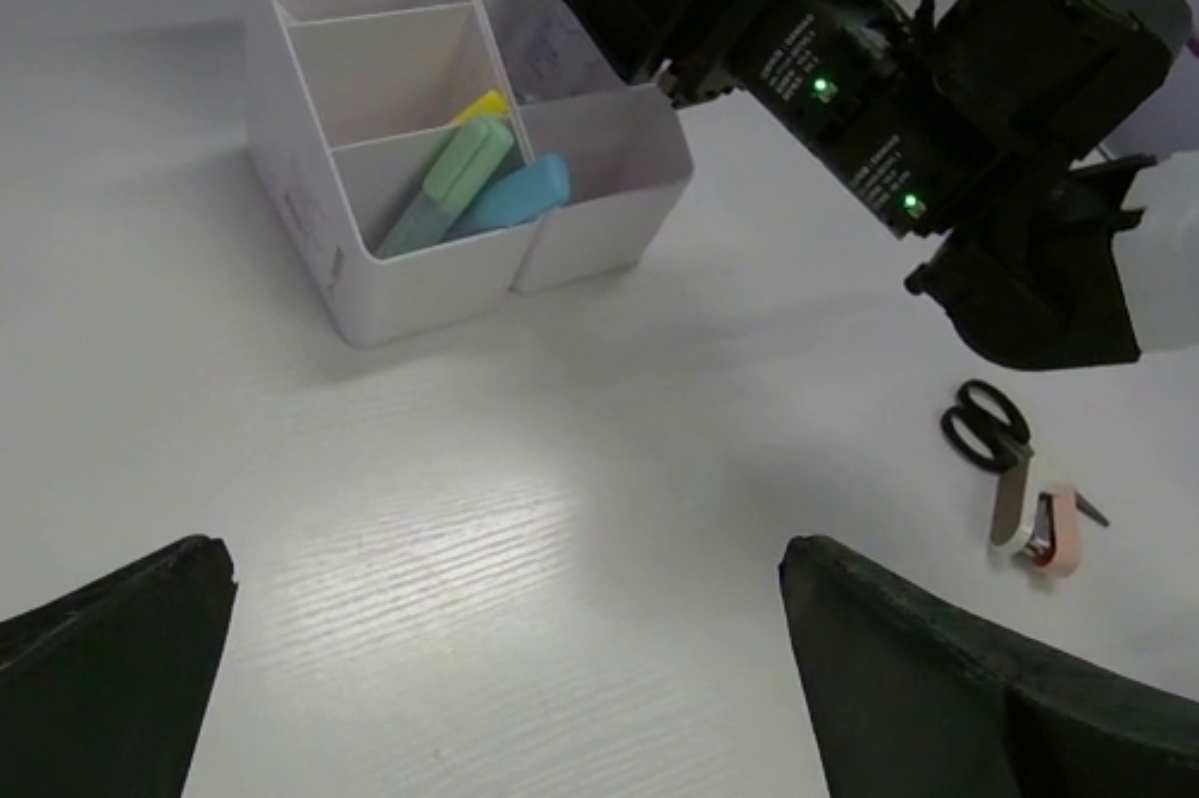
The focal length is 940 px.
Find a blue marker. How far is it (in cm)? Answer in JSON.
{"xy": [520, 194], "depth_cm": 42.3}
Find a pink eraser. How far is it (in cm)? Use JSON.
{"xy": [1061, 537], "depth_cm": 50.2}
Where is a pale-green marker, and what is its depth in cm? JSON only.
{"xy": [451, 177], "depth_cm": 42.0}
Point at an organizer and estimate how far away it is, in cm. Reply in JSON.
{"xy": [344, 260], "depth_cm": 41.8}
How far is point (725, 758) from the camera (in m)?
0.414
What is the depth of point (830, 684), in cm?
12.9
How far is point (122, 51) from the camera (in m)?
0.504
